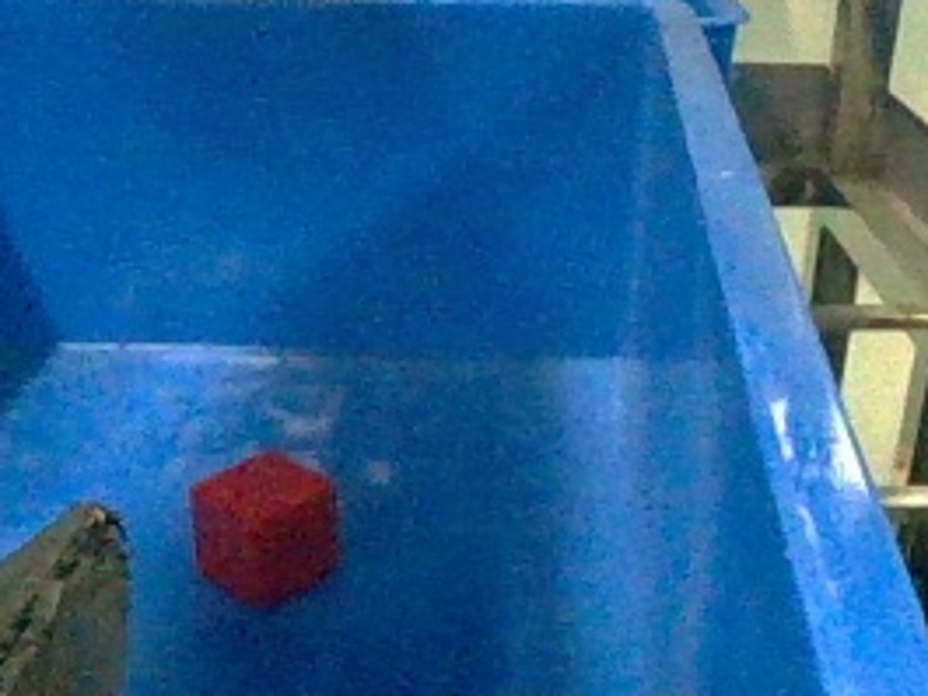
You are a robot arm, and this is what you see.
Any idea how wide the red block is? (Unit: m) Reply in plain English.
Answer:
To fit around the red block, the fingers should spread 0.049 m.
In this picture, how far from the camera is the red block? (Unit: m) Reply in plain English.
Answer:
From the lens, the red block is about 0.466 m away.
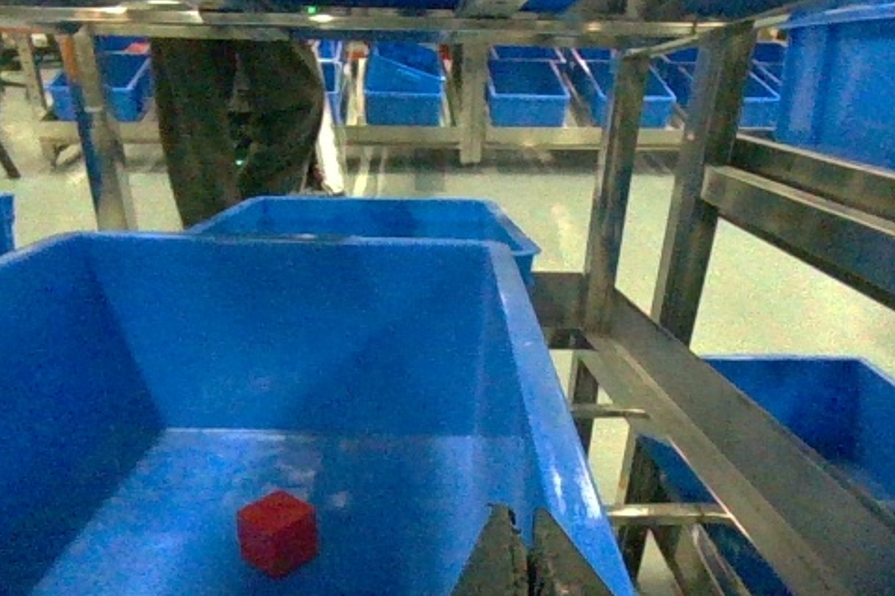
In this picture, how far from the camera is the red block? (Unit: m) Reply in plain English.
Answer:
From the lens, the red block is about 0.456 m away.
